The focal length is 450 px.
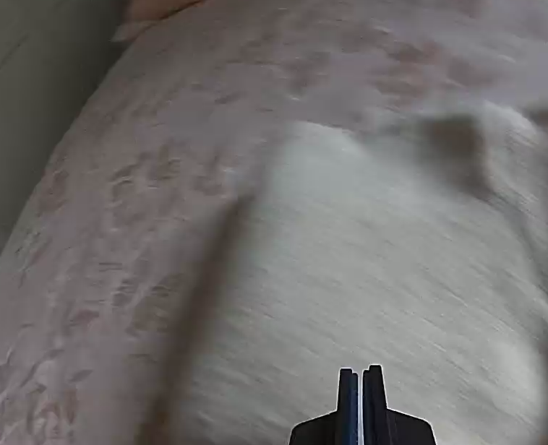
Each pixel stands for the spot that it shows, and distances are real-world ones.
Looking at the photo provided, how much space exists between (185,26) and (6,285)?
58.7 cm

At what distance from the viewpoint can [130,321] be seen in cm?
33.9

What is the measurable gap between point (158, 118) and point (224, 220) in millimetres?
291

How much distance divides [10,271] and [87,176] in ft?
0.602

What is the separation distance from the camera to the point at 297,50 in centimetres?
49.2

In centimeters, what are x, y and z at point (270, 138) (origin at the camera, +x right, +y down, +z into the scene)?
(-0.5, -7.4, 39.1)

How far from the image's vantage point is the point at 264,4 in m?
0.678

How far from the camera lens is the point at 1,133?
4.232ft

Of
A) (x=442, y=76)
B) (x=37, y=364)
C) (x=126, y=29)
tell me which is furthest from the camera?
(x=126, y=29)

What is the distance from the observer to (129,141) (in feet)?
1.922

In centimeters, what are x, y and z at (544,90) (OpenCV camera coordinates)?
(18.6, -10.0, 26.7)

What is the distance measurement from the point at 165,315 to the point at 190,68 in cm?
44.1

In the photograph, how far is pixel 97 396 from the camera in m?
0.311

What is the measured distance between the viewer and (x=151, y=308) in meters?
0.334

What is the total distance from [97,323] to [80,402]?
7.2 centimetres

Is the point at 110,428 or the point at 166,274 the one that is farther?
the point at 166,274

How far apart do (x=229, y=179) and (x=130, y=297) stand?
12.9cm

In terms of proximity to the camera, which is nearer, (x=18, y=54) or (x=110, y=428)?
(x=110, y=428)

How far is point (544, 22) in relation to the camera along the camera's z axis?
1.034ft

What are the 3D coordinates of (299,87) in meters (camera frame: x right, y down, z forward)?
(0.022, -0.132, 0.425)

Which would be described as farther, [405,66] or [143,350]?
[405,66]

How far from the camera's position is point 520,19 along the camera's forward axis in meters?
0.333

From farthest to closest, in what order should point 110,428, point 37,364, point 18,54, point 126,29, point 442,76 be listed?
point 18,54
point 126,29
point 37,364
point 442,76
point 110,428
